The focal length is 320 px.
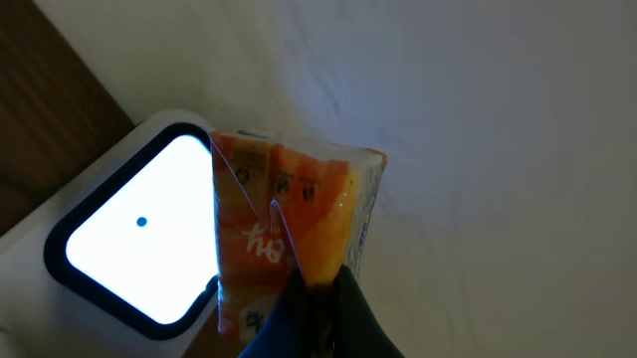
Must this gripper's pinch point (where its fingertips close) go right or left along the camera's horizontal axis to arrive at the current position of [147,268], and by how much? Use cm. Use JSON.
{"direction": "left", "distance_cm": 7.4}

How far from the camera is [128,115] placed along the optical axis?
0.742ft

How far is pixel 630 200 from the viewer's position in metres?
0.177

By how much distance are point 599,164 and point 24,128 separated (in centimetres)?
31.0

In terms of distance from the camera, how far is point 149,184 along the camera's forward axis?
144mm

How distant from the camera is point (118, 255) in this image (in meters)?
0.133

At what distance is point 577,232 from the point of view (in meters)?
0.195

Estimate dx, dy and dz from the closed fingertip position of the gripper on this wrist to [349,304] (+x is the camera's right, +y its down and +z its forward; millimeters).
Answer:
(8, -8, -26)

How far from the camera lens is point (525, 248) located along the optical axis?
211 mm

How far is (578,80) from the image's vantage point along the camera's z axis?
0.495ft

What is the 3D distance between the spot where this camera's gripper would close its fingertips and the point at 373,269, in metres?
0.171

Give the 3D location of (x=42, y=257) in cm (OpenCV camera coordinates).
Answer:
(-9.7, 2.8, 11.4)

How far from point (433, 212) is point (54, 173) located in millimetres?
228

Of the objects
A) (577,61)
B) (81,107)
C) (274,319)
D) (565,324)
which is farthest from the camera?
(565,324)

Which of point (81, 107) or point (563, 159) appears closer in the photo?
point (563, 159)

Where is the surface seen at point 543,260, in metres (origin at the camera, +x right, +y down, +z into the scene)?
(0.151, 0.055, 0.212)

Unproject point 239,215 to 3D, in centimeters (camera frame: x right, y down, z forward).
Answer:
(-2.3, 1.1, 9.6)

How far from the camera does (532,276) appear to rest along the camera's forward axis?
222 mm

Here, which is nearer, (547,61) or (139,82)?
(547,61)

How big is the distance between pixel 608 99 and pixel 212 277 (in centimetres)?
21.2

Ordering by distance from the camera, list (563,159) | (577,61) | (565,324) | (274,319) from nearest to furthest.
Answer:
1. (274,319)
2. (577,61)
3. (563,159)
4. (565,324)

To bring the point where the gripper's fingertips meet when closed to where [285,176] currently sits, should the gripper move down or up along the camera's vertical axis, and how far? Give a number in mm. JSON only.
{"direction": "up", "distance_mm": 35}

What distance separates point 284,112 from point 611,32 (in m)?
0.160

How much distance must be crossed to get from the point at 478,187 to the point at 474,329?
144mm

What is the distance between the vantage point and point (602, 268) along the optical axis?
0.204m

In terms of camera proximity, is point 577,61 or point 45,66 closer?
point 577,61

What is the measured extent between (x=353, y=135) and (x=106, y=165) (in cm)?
12.7
